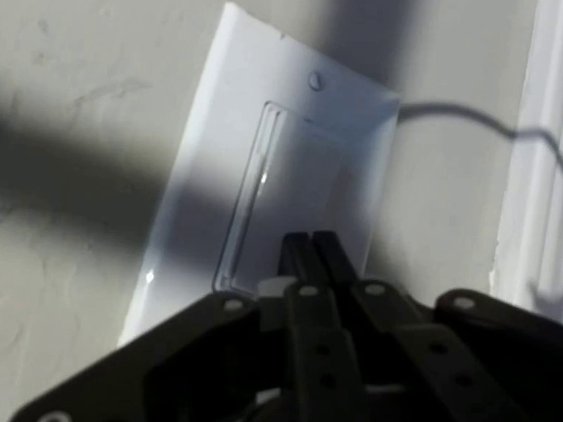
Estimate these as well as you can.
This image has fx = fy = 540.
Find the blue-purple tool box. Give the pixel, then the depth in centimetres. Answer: I don't see any blue-purple tool box in this image.
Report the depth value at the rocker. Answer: 19.2 cm
